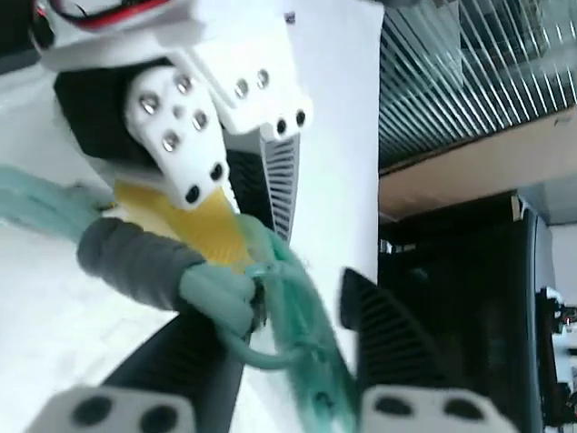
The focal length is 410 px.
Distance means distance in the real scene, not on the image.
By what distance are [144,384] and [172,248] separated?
0.125 feet

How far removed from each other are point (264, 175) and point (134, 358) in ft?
0.261

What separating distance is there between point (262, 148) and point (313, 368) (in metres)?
0.074

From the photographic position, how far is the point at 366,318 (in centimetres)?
10.2

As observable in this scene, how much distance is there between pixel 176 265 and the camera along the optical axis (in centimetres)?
10.7

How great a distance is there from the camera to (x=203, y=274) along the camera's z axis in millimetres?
106

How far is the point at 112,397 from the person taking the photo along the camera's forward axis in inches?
2.87

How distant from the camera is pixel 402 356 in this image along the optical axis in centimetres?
9.0

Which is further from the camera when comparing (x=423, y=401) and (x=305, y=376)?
(x=305, y=376)

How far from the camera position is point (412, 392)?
3.11 inches

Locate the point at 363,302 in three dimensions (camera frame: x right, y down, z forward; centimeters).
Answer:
(2.0, 2.2, 10.8)

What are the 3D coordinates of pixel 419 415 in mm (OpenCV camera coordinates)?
(23, 35, 73)

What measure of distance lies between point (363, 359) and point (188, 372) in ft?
0.124

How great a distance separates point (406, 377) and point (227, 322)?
4.3 centimetres

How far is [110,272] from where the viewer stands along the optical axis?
0.371 ft

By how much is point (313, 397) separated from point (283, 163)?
81 millimetres

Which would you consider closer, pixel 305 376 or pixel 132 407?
pixel 132 407

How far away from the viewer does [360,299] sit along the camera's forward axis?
109 millimetres

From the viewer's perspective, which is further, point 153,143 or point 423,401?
point 153,143

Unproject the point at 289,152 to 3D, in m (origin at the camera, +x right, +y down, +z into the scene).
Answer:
(0.000, -0.024, 0.154)

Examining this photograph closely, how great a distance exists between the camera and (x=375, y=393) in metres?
0.078
